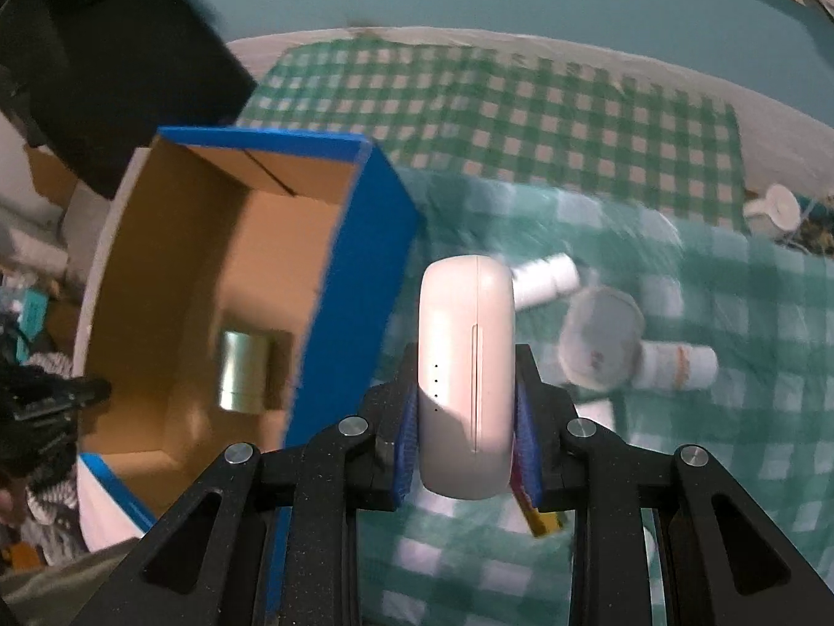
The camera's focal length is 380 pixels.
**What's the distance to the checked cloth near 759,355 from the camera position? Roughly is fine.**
22 centimeters

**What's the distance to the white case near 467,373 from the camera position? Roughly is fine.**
10 centimeters

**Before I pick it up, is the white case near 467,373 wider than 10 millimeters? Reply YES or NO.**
YES

